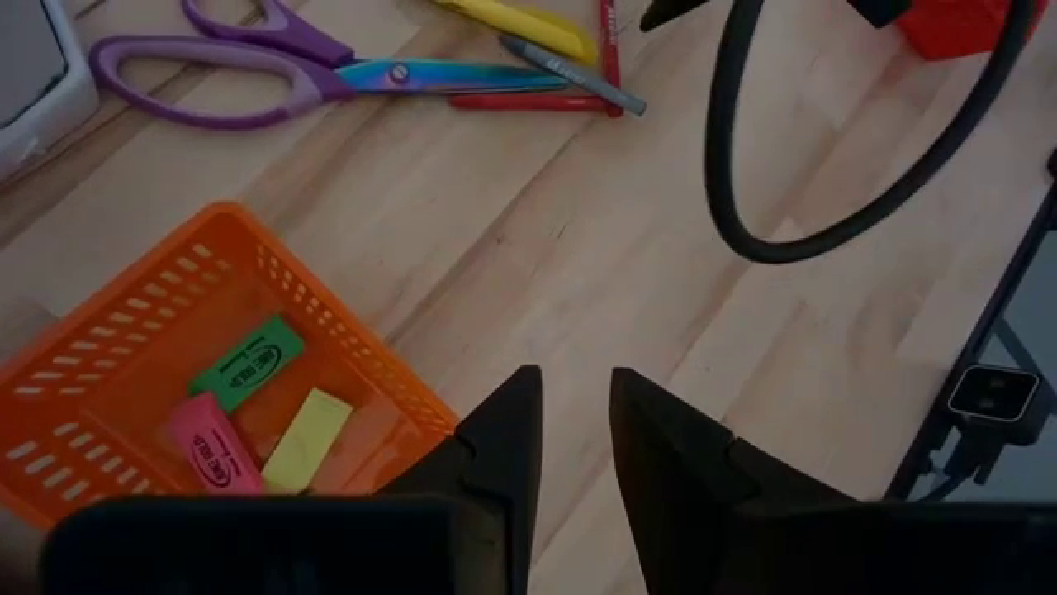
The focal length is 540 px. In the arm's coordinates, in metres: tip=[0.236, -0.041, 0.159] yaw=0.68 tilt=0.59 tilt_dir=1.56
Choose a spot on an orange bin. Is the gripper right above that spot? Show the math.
Orange bin: at (93, 387)
Where the gripper would land: (418, 371)
Error right in the picture ≈ -0.130 m
Error up in the picture ≈ -0.004 m
Picture right, in the arm's axes = (cos(yaw), sin(yaw)) = (cos(0.68), sin(0.68)) = (0.778, 0.629)
Picture up, in the arm's axes = (-sin(yaw), cos(yaw)) = (-0.629, 0.778)
Move = error right × picture right + error up × picture up = -0.130 × (0.778, 0.629) + (-0.004) × (-0.629, 0.778) = (-0.099, -0.085) m
Target = tip + move = (0.236, -0.041) + (-0.099, -0.085) = (0.137, -0.126) m
Distance to move = √((-0.099)² + (-0.085)²) = 0.130 m
Lined up (within 0.02 m)? 0.130 ≥ 0.02, so no
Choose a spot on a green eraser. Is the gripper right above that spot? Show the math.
Green eraser: at (273, 346)
Where the gripper would land: (418, 371)
Error right in the picture ≈ -0.065 m
Error up in the picture ≈ 0.013 m
Picture right, in the arm's axes = (cos(yaw), sin(yaw)) = (cos(0.68), sin(0.68)) = (0.778, 0.629)
Picture up, in the arm's axes = (-sin(yaw), cos(yaw)) = (-0.629, 0.778)
Move = error right × picture right + error up × picture up = -0.065 × (0.778, 0.629) + 0.013 × (-0.629, 0.778) = (-0.059, -0.031) m
Target = tip + move = (0.236, -0.041) + (-0.059, -0.031) = (0.177, -0.072) m
Distance to move = √((-0.059)² + (-0.031)²) = 0.067 m
Lined up (within 0.02 m)? 0.067 ≥ 0.02, so no
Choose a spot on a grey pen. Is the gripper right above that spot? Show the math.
Grey pen: at (522, 48)
Where the gripper would land: (418, 371)
Error right in the picture ≈ 0.049 m
Error up in the picture ≈ 0.171 m
Picture right, in the arm's axes = (cos(yaw), sin(yaw)) = (cos(0.68), sin(0.68)) = (0.778, 0.629)
Picture up, in the arm's axes = (-sin(yaw), cos(yaw)) = (-0.629, 0.778)
Move = error right × picture right + error up × picture up = 0.049 × (0.778, 0.629) + 0.171 × (-0.629, 0.778) = (-0.069, 0.164) m
Target = tip + move = (0.236, -0.041) + (-0.069, 0.164) = (0.167, 0.123) m
Distance to move = √((-0.069)² + 0.164²) = 0.178 m
Lined up (within 0.02 m)? 0.178 ≥ 0.02, so no
